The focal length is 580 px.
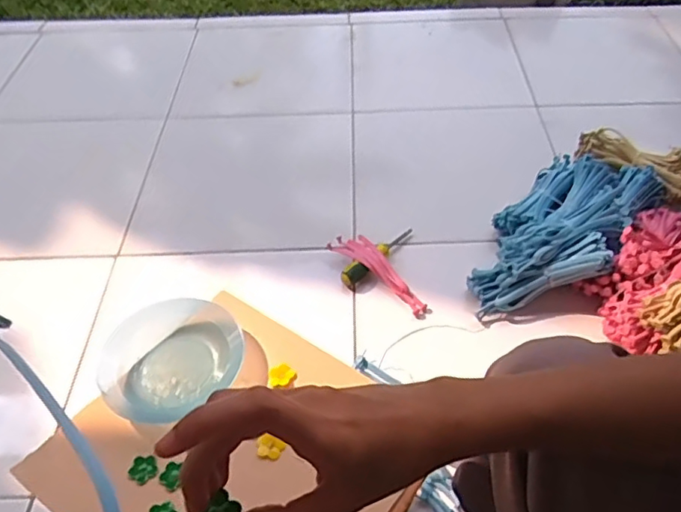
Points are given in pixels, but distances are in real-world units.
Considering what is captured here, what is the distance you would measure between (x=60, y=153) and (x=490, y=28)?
99.9 cm

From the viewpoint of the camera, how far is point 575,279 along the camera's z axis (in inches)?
32.18

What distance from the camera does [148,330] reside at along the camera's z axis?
1.858 ft

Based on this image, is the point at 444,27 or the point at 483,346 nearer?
the point at 483,346

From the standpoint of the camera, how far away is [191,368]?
0.547 meters

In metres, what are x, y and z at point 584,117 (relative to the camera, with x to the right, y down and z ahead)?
(0.506, -0.287, 1.172)

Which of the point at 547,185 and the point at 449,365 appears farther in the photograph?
the point at 547,185

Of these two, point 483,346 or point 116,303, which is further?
point 116,303

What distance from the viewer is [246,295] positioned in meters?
0.917

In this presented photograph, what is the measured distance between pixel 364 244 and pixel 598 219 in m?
0.359

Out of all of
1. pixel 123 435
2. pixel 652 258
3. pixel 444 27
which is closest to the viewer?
pixel 123 435

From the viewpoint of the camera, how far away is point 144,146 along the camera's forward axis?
3.976 ft

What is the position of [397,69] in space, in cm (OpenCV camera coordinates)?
(12.3, -40.1, 124.9)

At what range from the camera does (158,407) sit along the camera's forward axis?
522 mm

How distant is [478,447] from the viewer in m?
0.296

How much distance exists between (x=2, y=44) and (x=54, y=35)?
118 mm

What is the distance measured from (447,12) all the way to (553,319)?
2.867 feet

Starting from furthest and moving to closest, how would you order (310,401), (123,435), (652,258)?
(652,258)
(123,435)
(310,401)

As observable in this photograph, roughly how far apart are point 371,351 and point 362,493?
0.555 metres

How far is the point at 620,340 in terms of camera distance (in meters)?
0.745

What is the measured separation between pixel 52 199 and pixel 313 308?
26.19 inches

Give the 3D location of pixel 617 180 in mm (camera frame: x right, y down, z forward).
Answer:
(450, -123, 913)

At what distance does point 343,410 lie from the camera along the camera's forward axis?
266 millimetres
